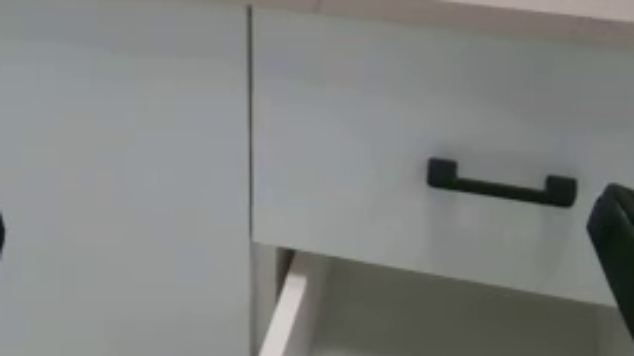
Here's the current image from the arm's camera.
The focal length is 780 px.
Checking the point at (388, 55) against the point at (464, 269), the one with less depth is the point at (388, 55).
Along the viewing axis, the point at (108, 193) lies beyond the point at (544, 169) by 89 millimeters.
In camera coordinates, the point at (295, 129) has a depth of 580 millimeters.
The camera sees the point at (604, 160) at a depth of 550 millimeters.
The point at (457, 314) is at a depth of 823 millimeters.
The straight-line distance between the point at (604, 160) and the point at (544, 169) is 38 millimeters.
The direct distance between the point at (388, 55) and the point at (108, 193) works out to 267 millimeters.
A straight line from the point at (464, 269) to the point at (295, 129) would be 175 millimeters long.
